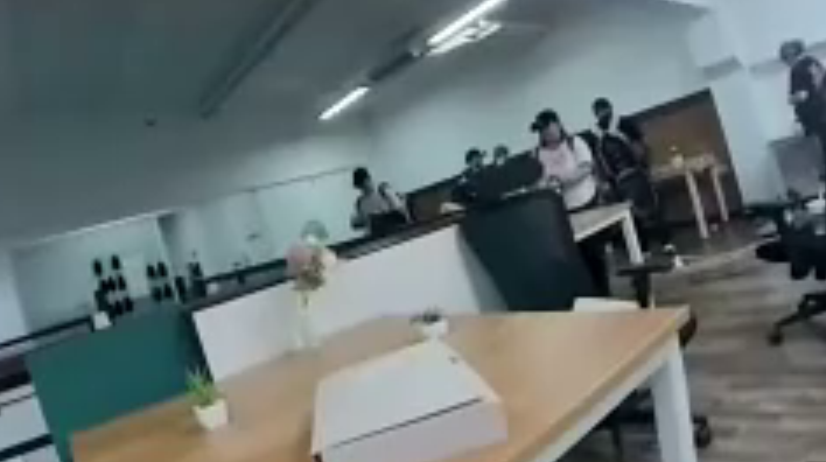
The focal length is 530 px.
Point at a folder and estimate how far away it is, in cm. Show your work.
Pixel: (404, 400)
Edges: (313, 441), (485, 384)
Size in the image = sqrt((485 - 313)**2 + (441 - 384)**2) = 181 px
Physical size ~ 23.7 cm
Distance from the camera = focal length * physical size / size in the image = 530 * 23.7 / 181 = 69.4 cm
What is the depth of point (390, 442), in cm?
62.5
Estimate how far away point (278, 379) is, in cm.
123.6
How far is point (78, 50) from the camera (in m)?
4.683
